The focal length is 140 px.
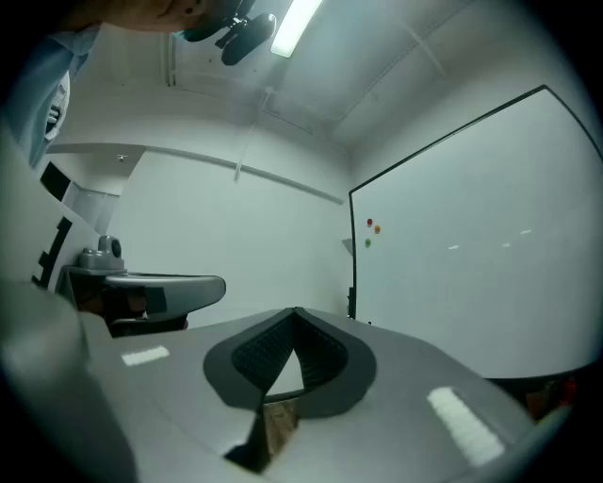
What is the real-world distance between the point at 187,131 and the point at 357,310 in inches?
81.15

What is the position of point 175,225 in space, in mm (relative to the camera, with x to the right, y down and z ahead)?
(-969, -108, 884)

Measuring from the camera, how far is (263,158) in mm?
1295

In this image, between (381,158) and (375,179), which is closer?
(375,179)

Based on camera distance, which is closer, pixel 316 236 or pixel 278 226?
pixel 278 226

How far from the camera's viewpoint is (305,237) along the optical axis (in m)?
1.351

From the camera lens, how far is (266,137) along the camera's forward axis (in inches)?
53.87

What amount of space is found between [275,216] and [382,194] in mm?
900

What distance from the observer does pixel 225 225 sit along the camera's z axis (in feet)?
3.483

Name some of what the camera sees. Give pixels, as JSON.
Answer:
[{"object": "whiteboard", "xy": [470, 274]}]

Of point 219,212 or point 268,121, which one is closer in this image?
point 219,212

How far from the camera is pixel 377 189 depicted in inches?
25.97

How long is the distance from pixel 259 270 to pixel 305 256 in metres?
0.435

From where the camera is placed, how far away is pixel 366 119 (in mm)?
1389

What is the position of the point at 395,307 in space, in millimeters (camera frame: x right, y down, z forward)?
(378, 271, 483)

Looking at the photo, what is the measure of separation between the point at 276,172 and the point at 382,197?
1.057m

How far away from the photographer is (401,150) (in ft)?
3.812

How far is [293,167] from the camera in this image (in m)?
1.425
